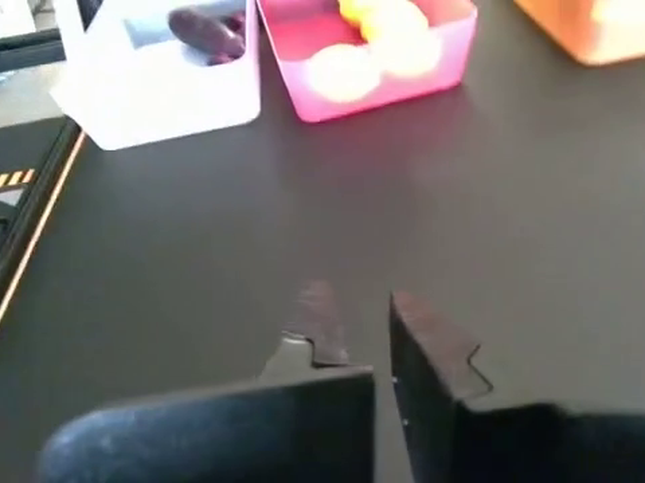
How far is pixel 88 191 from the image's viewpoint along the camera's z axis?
1.394ft

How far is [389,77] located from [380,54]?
0.026m

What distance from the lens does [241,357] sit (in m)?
0.278

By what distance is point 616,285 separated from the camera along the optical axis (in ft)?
0.865

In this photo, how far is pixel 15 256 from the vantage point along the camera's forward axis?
379 millimetres

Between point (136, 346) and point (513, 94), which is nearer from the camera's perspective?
point (136, 346)

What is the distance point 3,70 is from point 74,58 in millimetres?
218

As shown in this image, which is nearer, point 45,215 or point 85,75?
point 45,215

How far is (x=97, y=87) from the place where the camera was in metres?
0.397

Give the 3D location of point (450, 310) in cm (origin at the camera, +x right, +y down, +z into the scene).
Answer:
(8.1, 4.4, 27.3)

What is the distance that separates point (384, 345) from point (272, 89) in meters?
0.337

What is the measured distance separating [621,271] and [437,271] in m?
0.115

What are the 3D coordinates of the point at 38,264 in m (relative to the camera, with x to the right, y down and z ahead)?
(-0.234, 0.019, 0.368)

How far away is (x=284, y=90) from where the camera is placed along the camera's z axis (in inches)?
19.05

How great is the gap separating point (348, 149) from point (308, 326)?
33.0cm

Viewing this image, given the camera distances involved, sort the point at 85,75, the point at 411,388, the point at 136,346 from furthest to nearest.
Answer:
1. the point at 85,75
2. the point at 136,346
3. the point at 411,388

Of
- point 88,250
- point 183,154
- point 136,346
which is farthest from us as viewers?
point 183,154

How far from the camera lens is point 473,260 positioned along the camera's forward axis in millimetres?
295

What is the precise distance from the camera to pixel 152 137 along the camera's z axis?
17.61 inches

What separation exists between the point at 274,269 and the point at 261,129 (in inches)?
7.16

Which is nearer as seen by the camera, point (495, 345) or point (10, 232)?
point (495, 345)

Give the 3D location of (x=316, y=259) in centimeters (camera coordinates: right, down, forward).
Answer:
(-0.4, 1.3, 32.0)

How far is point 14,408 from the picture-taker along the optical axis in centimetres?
28.3
